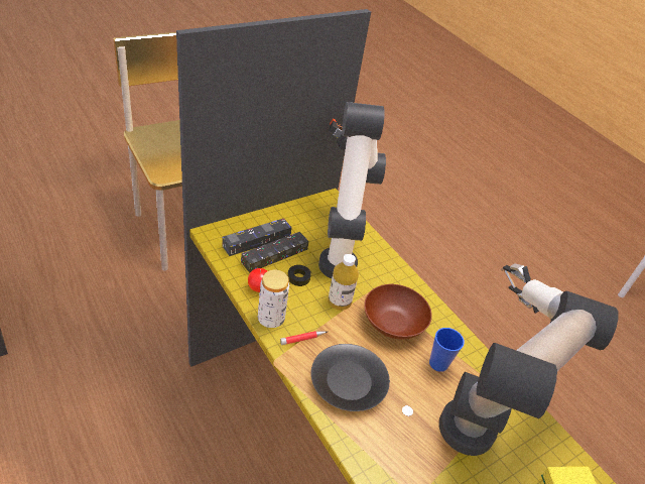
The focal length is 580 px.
range the box located at <256, 237> to the marker located at <301, 337> (m) ... 0.36
point-to-point distance the surface at <548, 350>–the surface at <347, 365> (m) ... 0.52
range to the surface at <548, 350> (m) ... 1.05
the surface at <275, 286>–the surface at <138, 46> distance (m) ... 1.32
camera-to-marker located at <301, 337> distance (m) ... 1.45
